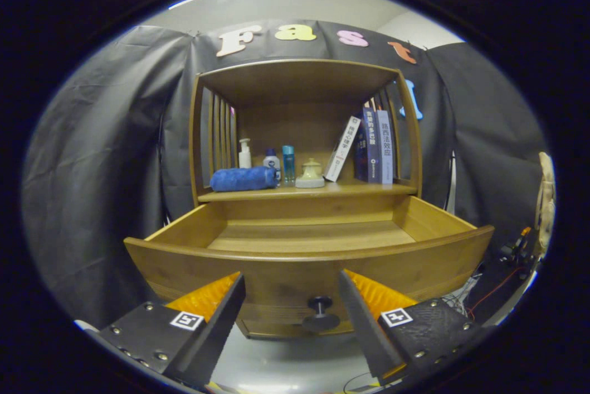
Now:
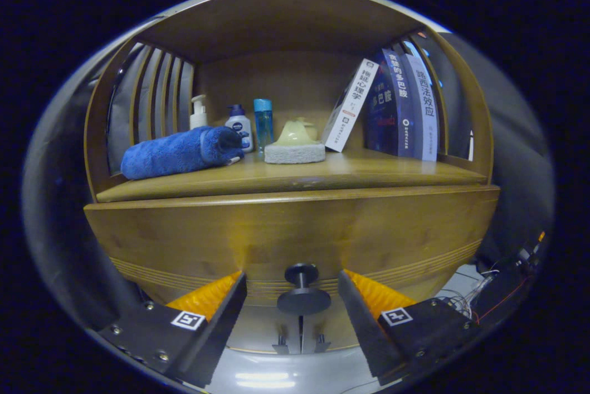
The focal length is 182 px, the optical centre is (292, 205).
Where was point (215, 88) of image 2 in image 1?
[251, 129]
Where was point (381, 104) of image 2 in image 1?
[361, 148]
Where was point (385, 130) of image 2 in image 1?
[363, 166]
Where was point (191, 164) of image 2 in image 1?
[260, 186]
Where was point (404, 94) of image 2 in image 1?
[373, 142]
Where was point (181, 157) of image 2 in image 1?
[255, 182]
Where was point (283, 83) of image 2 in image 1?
[300, 132]
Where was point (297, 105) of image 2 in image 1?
[309, 148]
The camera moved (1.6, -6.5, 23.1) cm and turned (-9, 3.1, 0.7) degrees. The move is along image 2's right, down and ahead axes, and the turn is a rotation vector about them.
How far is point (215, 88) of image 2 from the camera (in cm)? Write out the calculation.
In image 1: (251, 129)
Lens distortion: too large to triangulate
Depth by eye ≈ 37.1 cm
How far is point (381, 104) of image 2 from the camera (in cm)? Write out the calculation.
In image 1: (361, 148)
Lens distortion: too large to triangulate
Depth by eye ≈ 27.2 cm
